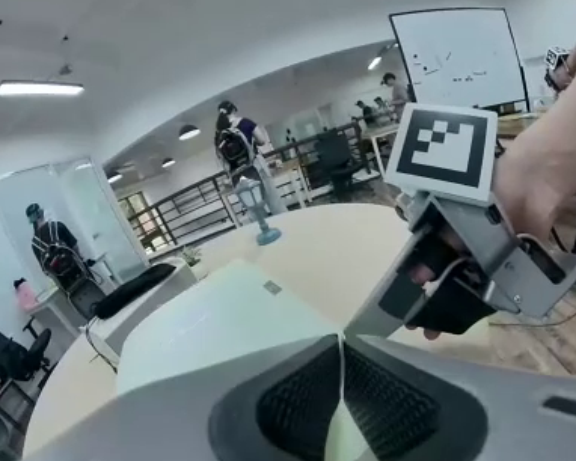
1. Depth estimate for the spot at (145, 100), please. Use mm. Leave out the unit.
3323
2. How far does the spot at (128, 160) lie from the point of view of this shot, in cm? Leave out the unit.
446.3
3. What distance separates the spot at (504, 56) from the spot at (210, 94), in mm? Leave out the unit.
3767
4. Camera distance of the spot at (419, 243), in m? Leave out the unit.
0.121
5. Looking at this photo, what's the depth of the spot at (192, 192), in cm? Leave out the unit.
442.8
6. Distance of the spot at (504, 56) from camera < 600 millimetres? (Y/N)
N
